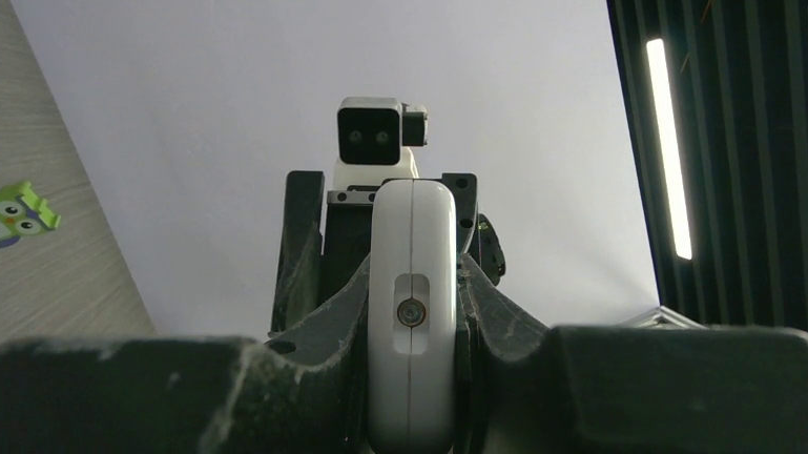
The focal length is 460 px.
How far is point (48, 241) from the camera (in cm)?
51.7
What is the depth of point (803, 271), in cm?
197.7
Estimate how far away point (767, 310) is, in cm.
217.4
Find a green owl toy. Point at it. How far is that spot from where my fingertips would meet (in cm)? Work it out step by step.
Where the fingertips would meet: pixel (420, 259), depth ≈ 14.9 cm
Green owl toy: pixel (20, 217), depth ≈ 40.3 cm
Ahead = object depth - fingertip depth = 40.3 - 14.9 = 25.4 cm
Right of the fingertips ≈ -36.5 cm
Down from the fingertips ≈ -0.6 cm
Straight-line distance = √(ahead² + right² + down²) = √(25.4² + (-36.5)² + (-0.6)²) = 44.5 cm
